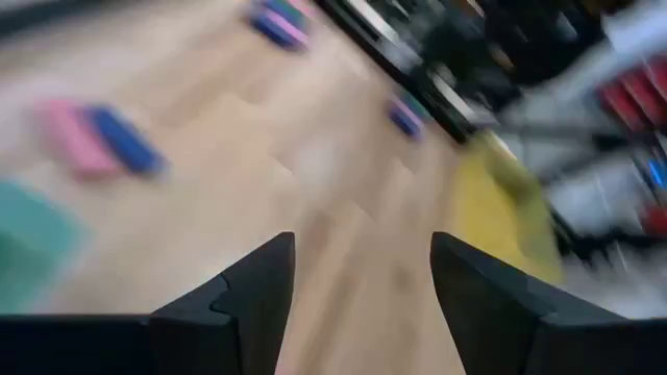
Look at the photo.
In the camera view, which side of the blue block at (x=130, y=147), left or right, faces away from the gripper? left
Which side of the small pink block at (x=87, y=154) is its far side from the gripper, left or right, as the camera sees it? left
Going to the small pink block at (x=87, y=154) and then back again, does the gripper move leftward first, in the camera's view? yes
